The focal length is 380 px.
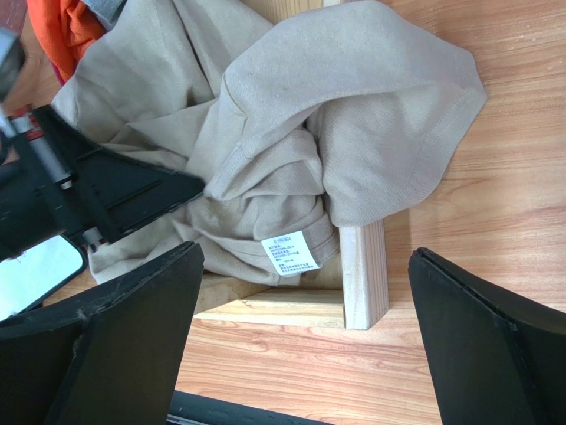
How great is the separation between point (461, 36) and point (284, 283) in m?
0.219

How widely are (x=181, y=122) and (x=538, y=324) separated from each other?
0.271m

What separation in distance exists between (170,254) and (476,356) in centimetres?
9.9

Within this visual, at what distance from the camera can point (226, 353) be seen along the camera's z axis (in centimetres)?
35.6

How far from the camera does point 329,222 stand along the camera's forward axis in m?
0.254

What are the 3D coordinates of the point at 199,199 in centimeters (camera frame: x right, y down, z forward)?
(-6.2, -1.0, 29.0)

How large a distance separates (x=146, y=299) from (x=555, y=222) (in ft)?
0.796

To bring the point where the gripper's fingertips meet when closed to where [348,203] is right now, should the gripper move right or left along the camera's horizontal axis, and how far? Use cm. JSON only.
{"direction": "right", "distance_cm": 3.4}

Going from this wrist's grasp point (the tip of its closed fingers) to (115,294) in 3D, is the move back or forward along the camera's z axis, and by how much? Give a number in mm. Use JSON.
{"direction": "back", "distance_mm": 51}

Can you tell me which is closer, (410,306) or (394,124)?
(394,124)

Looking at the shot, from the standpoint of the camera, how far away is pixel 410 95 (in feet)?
0.722

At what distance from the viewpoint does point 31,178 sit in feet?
0.786

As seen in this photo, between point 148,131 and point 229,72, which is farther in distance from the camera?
point 148,131

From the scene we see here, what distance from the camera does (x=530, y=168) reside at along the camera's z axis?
23.4cm

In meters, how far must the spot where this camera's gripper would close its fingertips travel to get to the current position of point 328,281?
0.156

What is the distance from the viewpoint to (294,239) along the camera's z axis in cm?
24.6

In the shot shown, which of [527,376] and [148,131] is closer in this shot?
[527,376]

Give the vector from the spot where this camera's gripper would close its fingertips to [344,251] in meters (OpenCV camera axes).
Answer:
(0.032, 0.008, 0.092)

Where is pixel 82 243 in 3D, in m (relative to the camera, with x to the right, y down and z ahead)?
(-0.131, 0.020, 0.256)

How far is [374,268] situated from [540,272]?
105 millimetres

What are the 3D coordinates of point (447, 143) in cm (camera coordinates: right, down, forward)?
(11.0, -4.6, 24.7)

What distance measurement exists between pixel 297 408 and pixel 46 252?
0.301 meters

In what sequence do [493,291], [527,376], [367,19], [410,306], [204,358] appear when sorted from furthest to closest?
[204,358]
[410,306]
[367,19]
[493,291]
[527,376]

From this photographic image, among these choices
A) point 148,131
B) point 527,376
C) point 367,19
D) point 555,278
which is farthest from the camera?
point 148,131

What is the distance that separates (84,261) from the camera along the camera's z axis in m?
0.408

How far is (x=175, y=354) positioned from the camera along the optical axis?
128mm

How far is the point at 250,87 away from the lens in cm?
22.3
